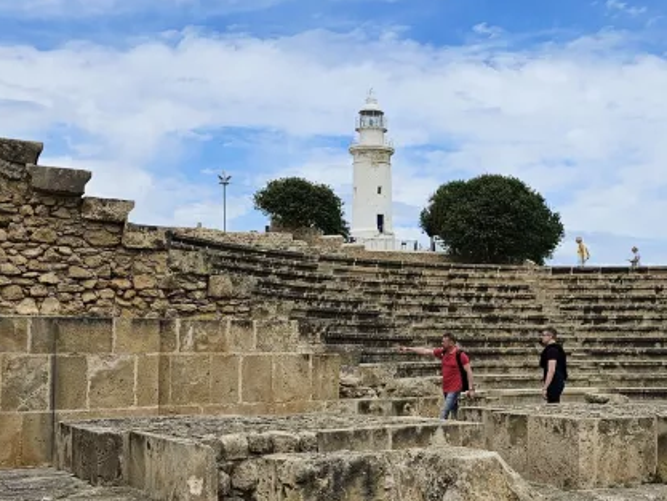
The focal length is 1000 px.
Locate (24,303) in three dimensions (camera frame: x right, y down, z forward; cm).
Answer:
(-323, 58, 1121)

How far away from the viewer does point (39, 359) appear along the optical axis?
29.6 feet

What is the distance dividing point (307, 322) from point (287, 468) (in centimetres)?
1204

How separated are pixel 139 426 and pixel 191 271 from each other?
4.20m

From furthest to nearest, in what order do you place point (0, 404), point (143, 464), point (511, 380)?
1. point (511, 380)
2. point (0, 404)
3. point (143, 464)

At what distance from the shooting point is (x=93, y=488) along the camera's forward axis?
7153mm

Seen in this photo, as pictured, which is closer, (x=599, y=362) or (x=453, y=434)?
(x=453, y=434)

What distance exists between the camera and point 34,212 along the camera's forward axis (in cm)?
1120

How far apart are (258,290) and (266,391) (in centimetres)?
303

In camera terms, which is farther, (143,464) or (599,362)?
(599,362)

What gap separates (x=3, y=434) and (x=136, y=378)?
4.22ft

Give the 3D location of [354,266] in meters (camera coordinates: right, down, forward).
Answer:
(0.48, 0.36, 21.68)

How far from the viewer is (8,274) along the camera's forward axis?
11.1 m

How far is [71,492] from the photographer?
698 centimetres

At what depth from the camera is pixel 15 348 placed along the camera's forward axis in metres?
8.90

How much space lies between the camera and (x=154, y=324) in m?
9.81

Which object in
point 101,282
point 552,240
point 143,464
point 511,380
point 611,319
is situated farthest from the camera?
point 552,240

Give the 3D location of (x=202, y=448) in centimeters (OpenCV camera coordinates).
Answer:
(-77, 120, 614)

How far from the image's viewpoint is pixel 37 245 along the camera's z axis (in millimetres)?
11236

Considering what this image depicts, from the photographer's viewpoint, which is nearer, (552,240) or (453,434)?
(453,434)

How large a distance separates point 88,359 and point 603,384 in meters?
11.5

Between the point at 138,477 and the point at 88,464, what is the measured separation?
942 millimetres

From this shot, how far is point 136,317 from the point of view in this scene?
32.1 ft
